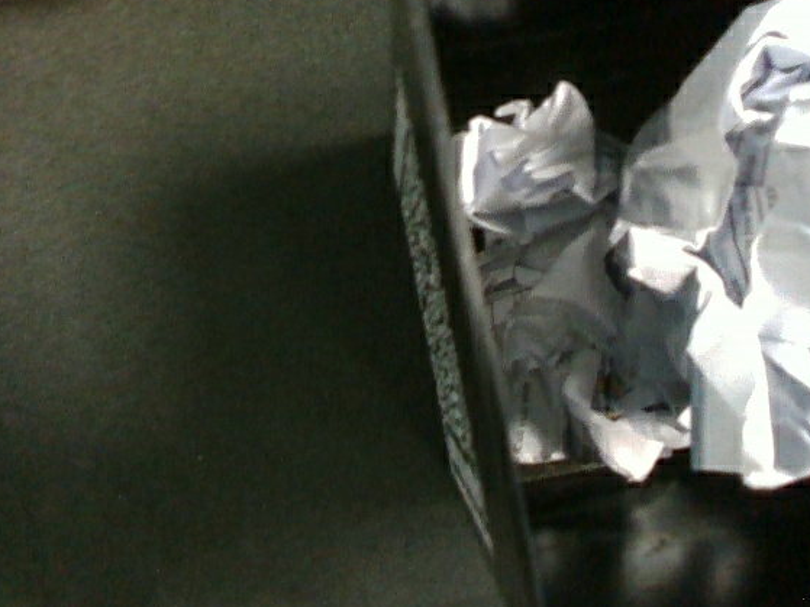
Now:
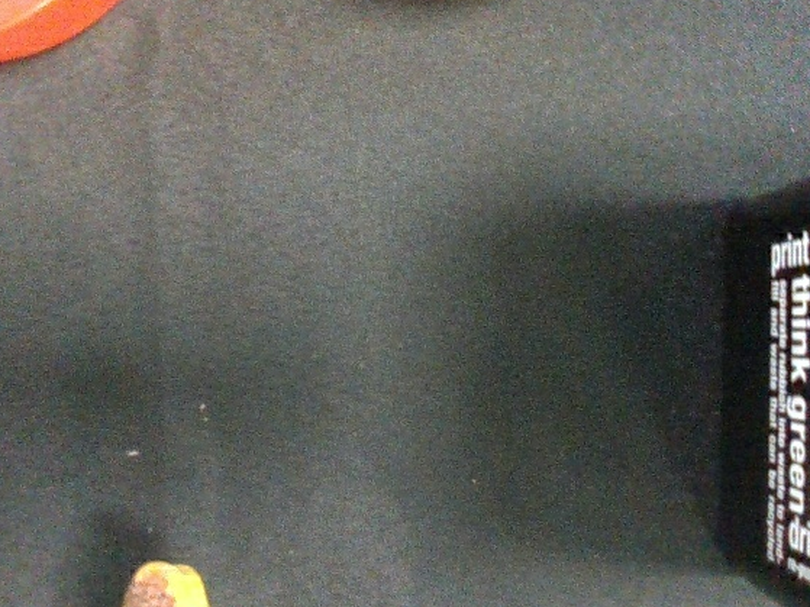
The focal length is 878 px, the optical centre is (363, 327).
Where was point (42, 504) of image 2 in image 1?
out of view
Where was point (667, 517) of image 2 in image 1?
[391, 453]
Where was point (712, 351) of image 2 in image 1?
[402, 283]
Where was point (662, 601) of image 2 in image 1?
[403, 536]
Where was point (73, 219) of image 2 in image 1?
out of view
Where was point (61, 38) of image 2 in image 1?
out of view
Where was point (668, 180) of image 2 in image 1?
[327, 125]
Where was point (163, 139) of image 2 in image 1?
out of view
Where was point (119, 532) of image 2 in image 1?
out of view
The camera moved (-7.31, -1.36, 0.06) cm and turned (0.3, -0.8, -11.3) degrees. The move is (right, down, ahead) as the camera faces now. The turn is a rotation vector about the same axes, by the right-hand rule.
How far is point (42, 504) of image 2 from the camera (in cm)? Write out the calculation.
Same point in image 1: out of view, so can't triangulate
Depth ≈ 22.8 cm
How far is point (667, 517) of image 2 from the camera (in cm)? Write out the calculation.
Same point in image 1: (391, 453)
Lens distortion: small
Corrected for the turn = (391, 453) rotated by (-0.3, 0.8, 11.3) degrees = (378, 462)
Disparity in x = 378 − 667 = -289 px
Pixels from centre = 378 − 363 = 15 px
Depth = (focal length × move right − pixels from centre × move ahead) ÷ disparity = (878 × (-7.31) − 15 × 0.06) ÷ (-289) = (-6418.18 − 0.9) ÷ (-289) = -6419.08 ÷ (-289) = 22.2 cm
